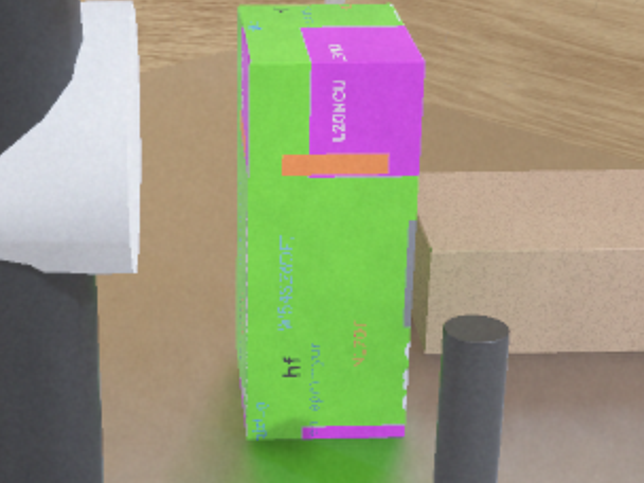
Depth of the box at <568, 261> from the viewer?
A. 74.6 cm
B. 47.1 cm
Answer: A
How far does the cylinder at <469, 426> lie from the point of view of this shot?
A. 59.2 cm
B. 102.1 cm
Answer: A
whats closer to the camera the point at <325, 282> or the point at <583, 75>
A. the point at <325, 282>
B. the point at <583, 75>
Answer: A
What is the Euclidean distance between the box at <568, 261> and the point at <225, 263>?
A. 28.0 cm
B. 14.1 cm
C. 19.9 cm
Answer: C
